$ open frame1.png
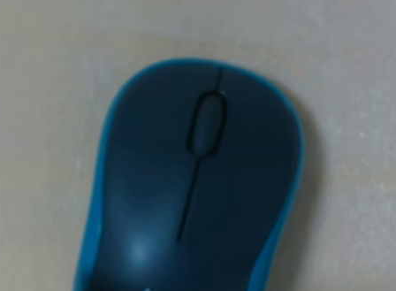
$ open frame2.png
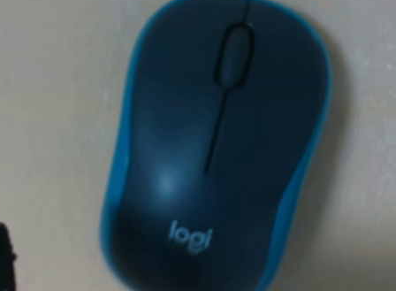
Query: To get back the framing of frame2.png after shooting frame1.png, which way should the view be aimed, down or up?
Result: Down.
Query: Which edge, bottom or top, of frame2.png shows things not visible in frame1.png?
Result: Bottom.
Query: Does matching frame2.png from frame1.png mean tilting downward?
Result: Yes.
